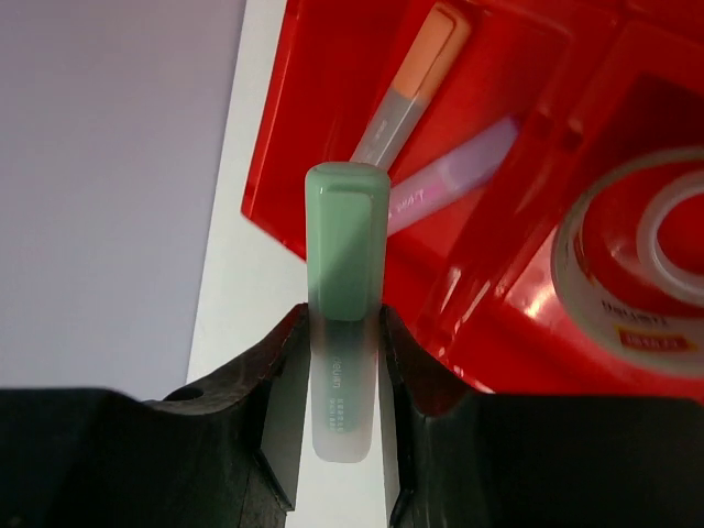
Depth reading at pixel 223,293?
Options: 74 centimeters | 40 centimeters | 22 centimeters | 12 centimeters
40 centimeters
Pixel 303,328 vs pixel 394,160: is the first one farther from the camera?
Options: No | Yes
No
Can you tell me which is farther away, pixel 141,281 or pixel 422,23?
Options: pixel 141,281 | pixel 422,23
pixel 141,281
What is the depth value of pixel 447,376?
Options: 9 centimeters | 19 centimeters | 91 centimeters | 41 centimeters
9 centimeters
In this photo, does pixel 657,156 lie less than 20 centimeters from the point the shot was taken from?
Options: Yes | No
Yes
Measure how far pixel 223,293 and pixel 141,281 are from each other.
Options: 4 centimeters | 7 centimeters | 13 centimeters
7 centimeters
